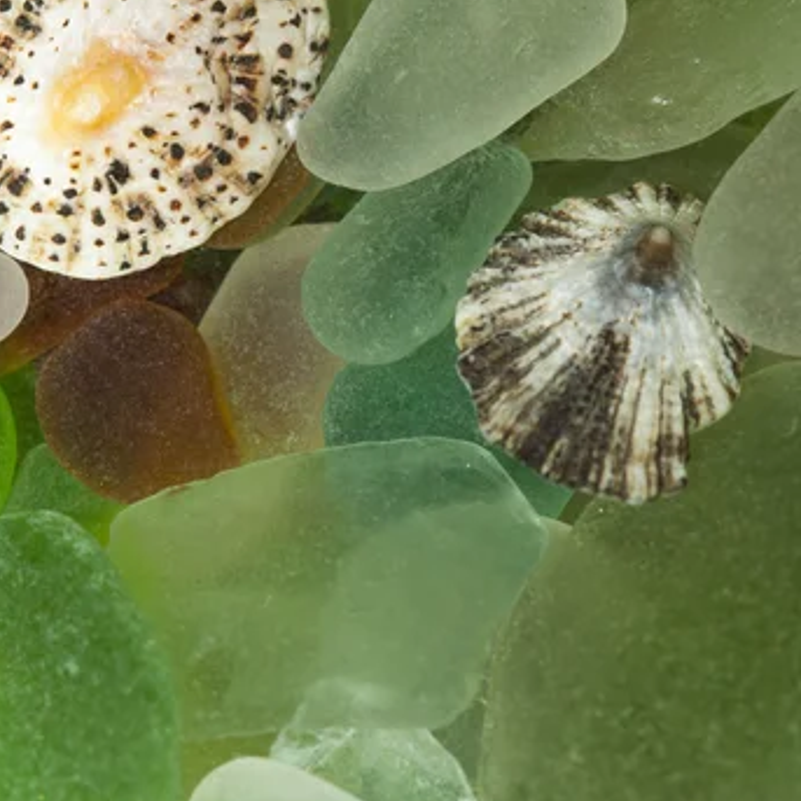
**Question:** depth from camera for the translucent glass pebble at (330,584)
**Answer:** Roughly 12 cm.

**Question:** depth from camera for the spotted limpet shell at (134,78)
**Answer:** Roughly 13 cm.

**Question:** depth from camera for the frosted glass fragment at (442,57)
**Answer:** Roughly 13 cm.

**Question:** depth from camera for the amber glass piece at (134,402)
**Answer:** Roughly 13 cm.

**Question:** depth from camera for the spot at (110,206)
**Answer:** Roughly 14 cm.

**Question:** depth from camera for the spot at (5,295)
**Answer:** Roughly 13 cm.

